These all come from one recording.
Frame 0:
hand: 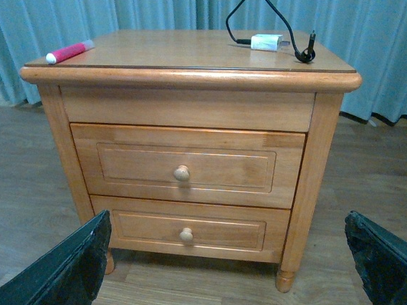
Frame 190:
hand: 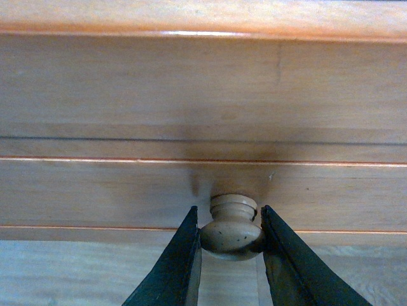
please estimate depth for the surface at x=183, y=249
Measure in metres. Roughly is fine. The surface at x=183, y=249 sits about 0.07 meters away.
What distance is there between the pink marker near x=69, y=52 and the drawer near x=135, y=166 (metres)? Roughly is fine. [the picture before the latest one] Roughly 0.21 meters.
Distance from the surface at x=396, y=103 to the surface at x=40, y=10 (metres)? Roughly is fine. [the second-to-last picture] Straight line: 1.75 meters.
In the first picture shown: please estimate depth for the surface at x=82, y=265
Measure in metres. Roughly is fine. 0.08 meters, roughly.
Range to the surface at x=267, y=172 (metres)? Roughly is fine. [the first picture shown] Somewhere near 0.47 meters.
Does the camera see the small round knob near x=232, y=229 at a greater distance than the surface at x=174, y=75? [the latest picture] Yes.
